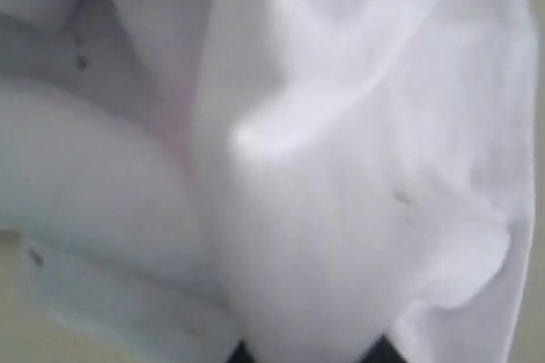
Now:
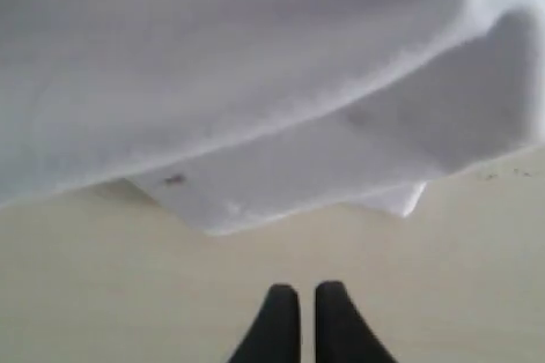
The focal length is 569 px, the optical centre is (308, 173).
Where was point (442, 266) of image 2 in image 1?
out of view
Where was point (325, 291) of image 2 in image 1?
on the gripper
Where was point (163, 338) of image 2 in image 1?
out of view
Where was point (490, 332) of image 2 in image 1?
out of view
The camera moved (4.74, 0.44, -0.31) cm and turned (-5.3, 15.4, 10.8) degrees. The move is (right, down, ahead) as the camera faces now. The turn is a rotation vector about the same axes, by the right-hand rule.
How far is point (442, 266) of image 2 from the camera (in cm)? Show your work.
In image 1: out of view, so can't triangulate
Depth ≈ 21.6 cm
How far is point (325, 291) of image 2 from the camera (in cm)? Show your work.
In image 1: it moves with the camera, so can't triangulate
Depth ≈ 10.7 cm
